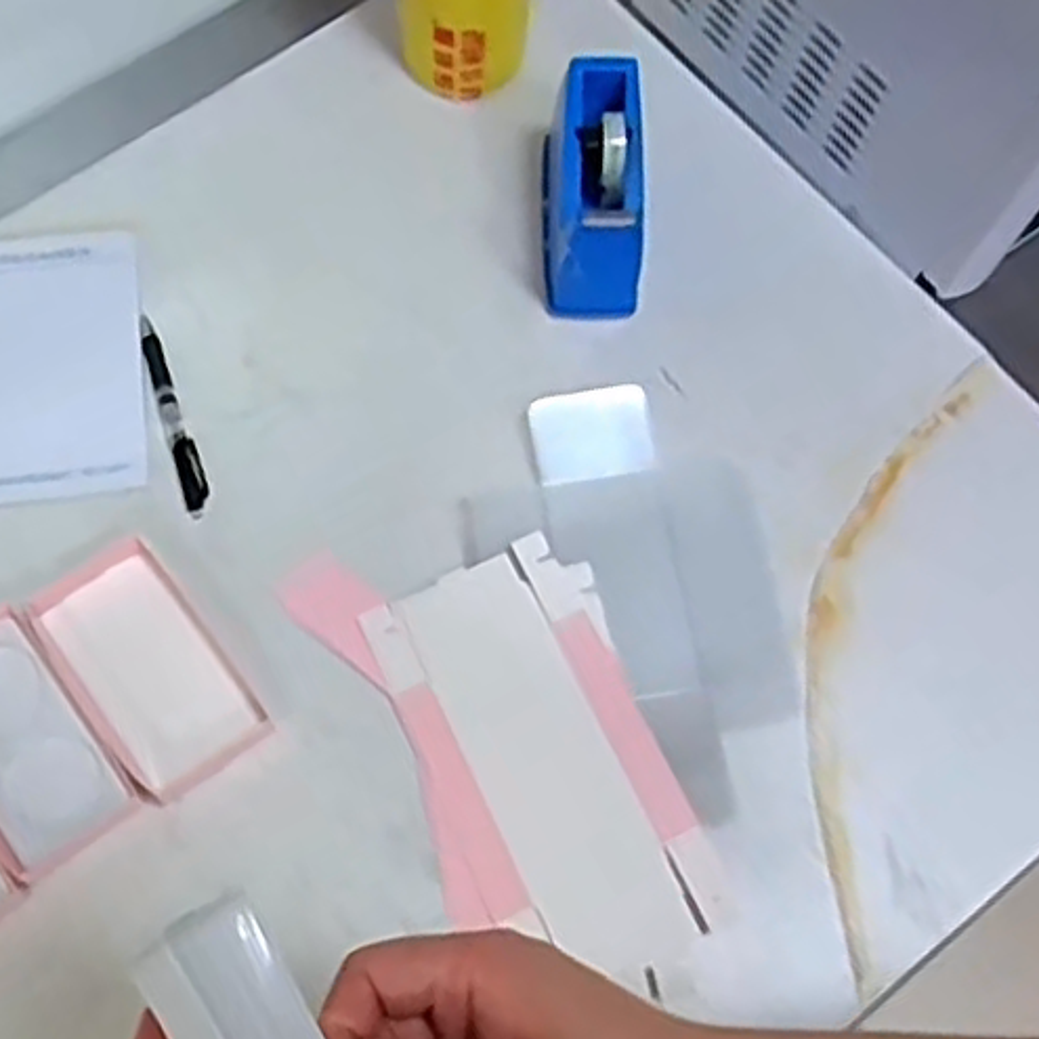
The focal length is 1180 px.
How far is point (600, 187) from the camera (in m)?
0.713
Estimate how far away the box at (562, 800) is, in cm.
66.8
